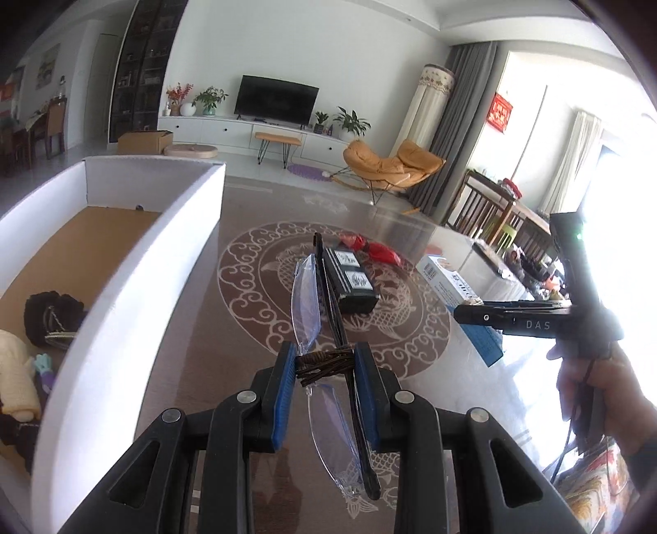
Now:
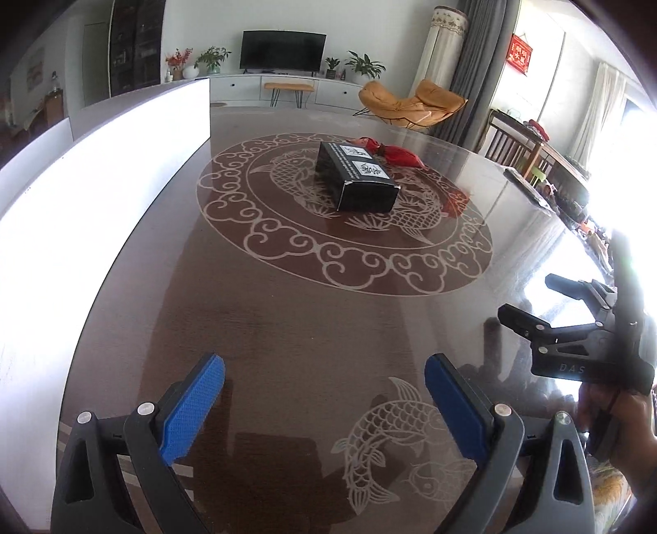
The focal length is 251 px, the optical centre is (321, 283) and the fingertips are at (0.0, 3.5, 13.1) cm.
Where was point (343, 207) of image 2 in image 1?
[336, 311]
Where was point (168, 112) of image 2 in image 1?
[197, 210]
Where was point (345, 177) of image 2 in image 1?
[339, 290]
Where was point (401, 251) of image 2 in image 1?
[377, 347]
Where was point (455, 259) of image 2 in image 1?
[417, 349]
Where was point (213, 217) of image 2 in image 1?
[239, 315]
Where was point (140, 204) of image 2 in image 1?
[175, 295]
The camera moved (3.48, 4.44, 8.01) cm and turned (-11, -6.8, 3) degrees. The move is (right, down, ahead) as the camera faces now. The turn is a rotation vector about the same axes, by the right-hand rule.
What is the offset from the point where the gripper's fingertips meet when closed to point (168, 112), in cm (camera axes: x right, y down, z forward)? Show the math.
Match in image 1: (197, 210)
Lens distortion: too large to triangulate
Depth by eye ≈ 17.5 cm
Right of the camera ≈ -15.6 cm
Down from the camera ≈ -17.4 cm
From the fingertips = (right, down, depth) − fingertips = (-15.6, -17.4, 17.5) − (0.0, 3.5, 13.1) = (-15.6, -20.9, 4.4) cm
Between the fingers? no
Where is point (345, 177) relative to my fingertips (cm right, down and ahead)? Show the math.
Match in image 1: (339, 290)
Lens distortion: too large to triangulate
Depth by eye ≈ 20.6 cm
Right of the camera ≈ 2.0 cm
Down from the camera ≈ -9.3 cm
From the fingertips = (right, down, depth) − fingertips = (2.0, -9.3, 20.6) − (0.0, 3.5, 13.1) = (2.0, -12.8, 7.5) cm
Between the fingers? no
